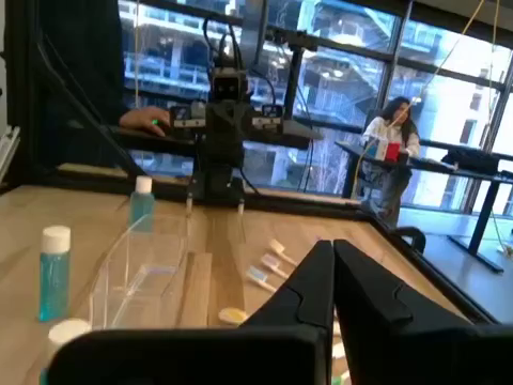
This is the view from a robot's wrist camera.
Sideways adjustment for the toothbrush at <269, 262>?
0.064 m to the left
The toothbrush at <269, 262>: does the gripper go up or down in its camera picture to point straight at it?
Down
Do you know how far the fingertips are from the white-capped blue bottle at <56, 244>?
0.327 m
How far must the jaws travel forward to reach the level of the toothbrush at <269, 262>?
0.360 m
